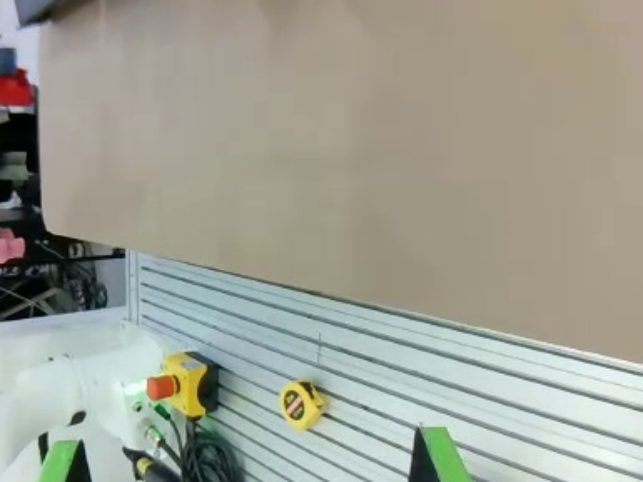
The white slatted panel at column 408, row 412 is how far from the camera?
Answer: The camera sees the white slatted panel at column 408, row 412 at a depth of 646 mm.
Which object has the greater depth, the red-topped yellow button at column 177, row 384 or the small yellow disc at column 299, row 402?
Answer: Between the red-topped yellow button at column 177, row 384 and the small yellow disc at column 299, row 402, the greater distance from the camera belongs to the red-topped yellow button.
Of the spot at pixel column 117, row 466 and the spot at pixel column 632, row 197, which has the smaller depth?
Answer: Checking the spot at pixel column 117, row 466 against the spot at pixel column 632, row 197, the one with less depth is the spot at pixel column 632, row 197.
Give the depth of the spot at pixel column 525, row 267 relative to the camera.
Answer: Judging by eye, the spot at pixel column 525, row 267 is 394 mm from the camera.
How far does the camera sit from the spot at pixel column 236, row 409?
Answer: The depth of the spot at pixel column 236, row 409 is 879 mm.
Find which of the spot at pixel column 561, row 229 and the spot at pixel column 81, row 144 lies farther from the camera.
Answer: Given the spot at pixel column 561, row 229 and the spot at pixel column 81, row 144, the farther one from the lens is the spot at pixel column 81, row 144.
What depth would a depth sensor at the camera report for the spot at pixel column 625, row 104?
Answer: The distance between the lens and the spot at pixel column 625, row 104 is 332 mm.
